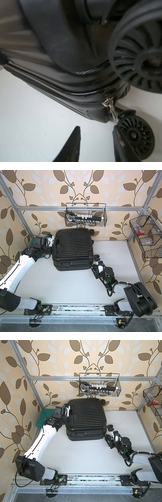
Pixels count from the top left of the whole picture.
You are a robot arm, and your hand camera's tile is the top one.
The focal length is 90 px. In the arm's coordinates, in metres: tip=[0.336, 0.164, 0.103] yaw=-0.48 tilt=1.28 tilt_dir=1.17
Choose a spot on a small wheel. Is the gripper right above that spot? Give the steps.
Small wheel: at (136, 135)
Spot straight below the gripper: (106, 151)
Offset right in the image: about 0.050 m
Offset up in the image: about 0.010 m
Image right, in the arm's axes = (cos(yaw), sin(yaw)) = (cos(-0.48), sin(-0.48)) = (0.887, -0.462)
Image up, in the arm's axes = (-sin(yaw), cos(yaw)) = (0.462, 0.887)
Move = offset right * image right + offset up * image up = 0.050 * (0.887, -0.462) + 0.010 * (0.462, 0.887) = (0.049, -0.014) m
Goal = tip + move = (0.336, 0.164) + (0.049, -0.014) = (0.385, 0.150) m
Distance to move = sqrt(0.049^2 + (-0.014)^2) = 0.051 m
Lined up (within 0.02 m)? 0.051 >= 0.02, so no
